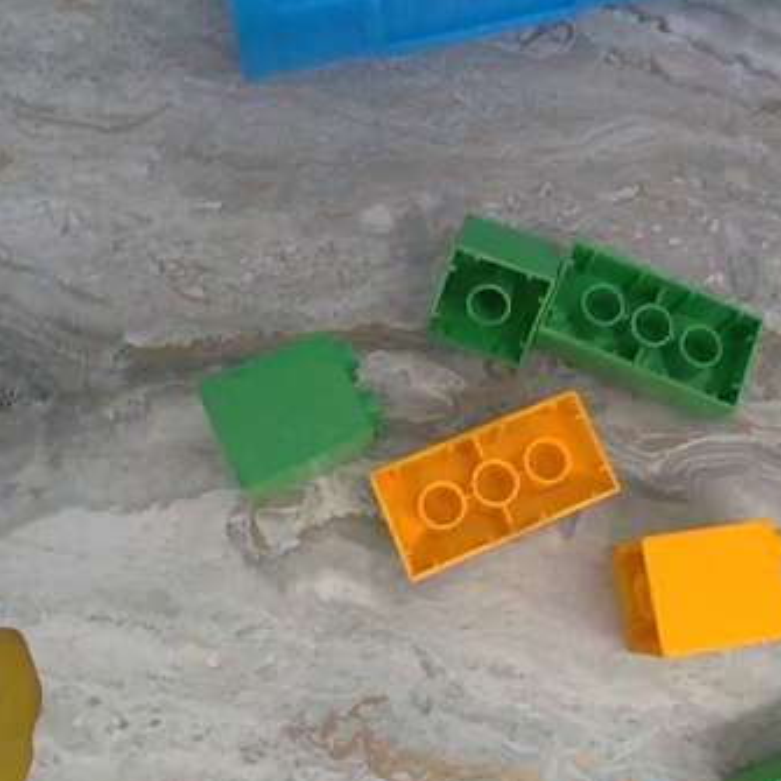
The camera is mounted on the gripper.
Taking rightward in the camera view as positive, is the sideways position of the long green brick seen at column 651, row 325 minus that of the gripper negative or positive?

Positive.

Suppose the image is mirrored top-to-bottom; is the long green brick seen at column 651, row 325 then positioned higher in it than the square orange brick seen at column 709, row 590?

No.

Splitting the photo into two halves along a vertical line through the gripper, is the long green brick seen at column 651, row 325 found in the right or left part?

Right.

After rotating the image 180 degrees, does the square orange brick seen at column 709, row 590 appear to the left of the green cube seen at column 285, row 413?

Yes.

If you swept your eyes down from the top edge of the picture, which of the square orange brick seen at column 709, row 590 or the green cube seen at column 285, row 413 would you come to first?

The green cube.

